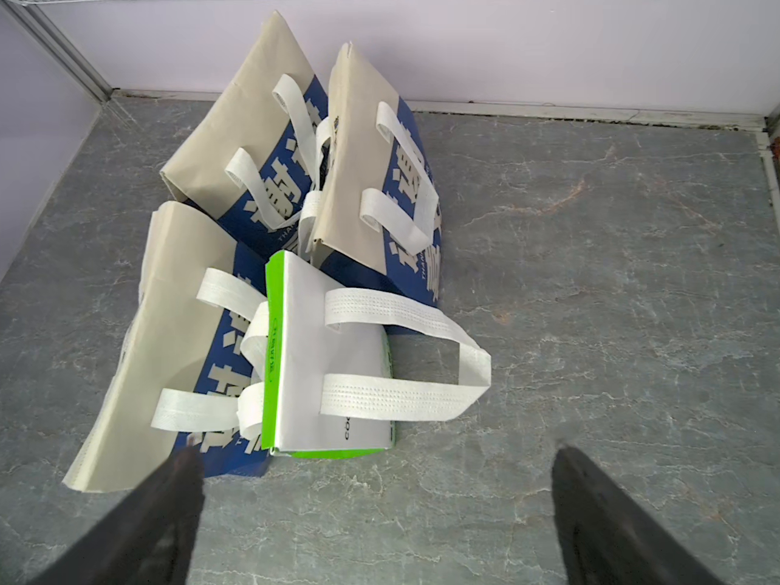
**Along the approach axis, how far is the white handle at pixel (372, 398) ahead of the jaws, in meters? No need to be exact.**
0.14

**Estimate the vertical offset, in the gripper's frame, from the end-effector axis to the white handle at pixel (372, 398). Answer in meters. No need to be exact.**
0.12 down

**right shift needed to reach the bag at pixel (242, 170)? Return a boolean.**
false

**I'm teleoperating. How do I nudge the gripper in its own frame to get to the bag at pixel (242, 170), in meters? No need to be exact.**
0.13 left, then 0.03 down, then 0.33 forward

